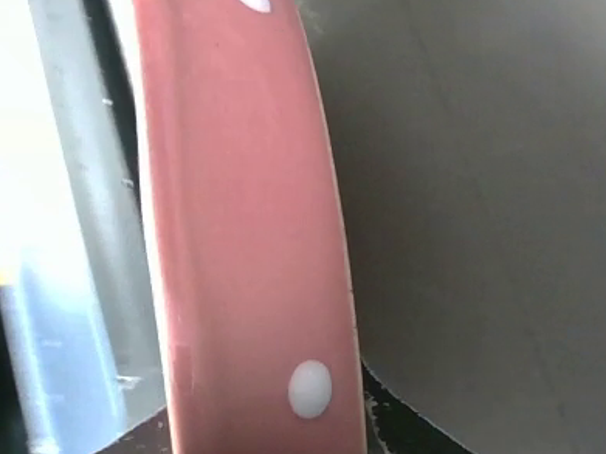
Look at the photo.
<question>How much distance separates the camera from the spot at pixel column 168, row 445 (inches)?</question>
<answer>3.4 inches.</answer>
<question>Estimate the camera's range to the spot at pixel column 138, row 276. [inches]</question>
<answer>13.5 inches.</answer>
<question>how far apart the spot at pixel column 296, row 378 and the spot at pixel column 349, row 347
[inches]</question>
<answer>0.4 inches.</answer>
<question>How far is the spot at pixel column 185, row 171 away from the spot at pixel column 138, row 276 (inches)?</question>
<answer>11.2 inches.</answer>
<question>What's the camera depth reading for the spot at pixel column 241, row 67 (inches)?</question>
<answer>3.2 inches.</answer>
